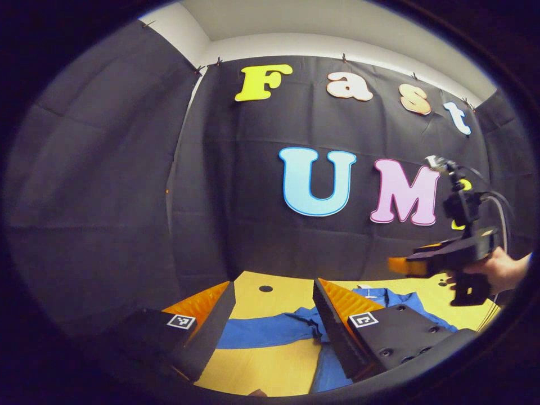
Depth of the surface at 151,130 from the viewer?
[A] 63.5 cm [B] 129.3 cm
A
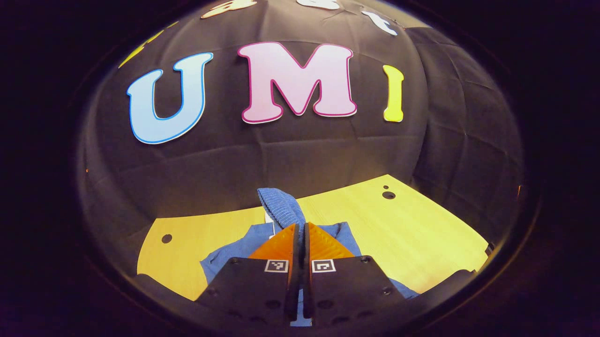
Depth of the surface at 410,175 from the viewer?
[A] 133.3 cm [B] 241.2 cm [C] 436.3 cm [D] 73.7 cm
D
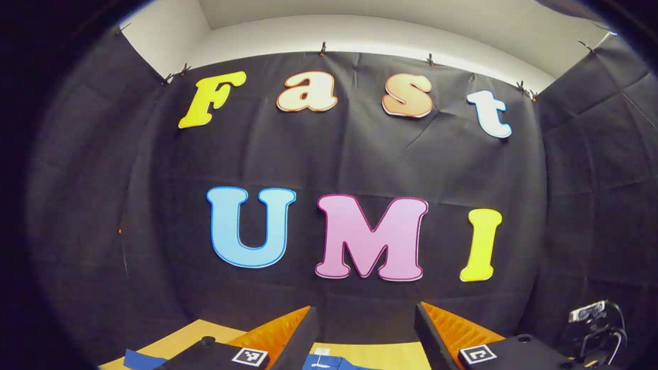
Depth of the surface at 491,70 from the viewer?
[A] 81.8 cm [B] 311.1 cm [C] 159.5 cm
A
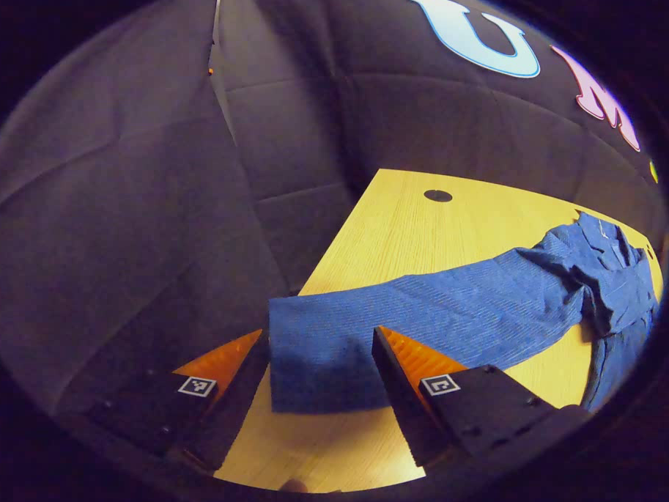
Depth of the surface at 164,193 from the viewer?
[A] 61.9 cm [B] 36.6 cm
B
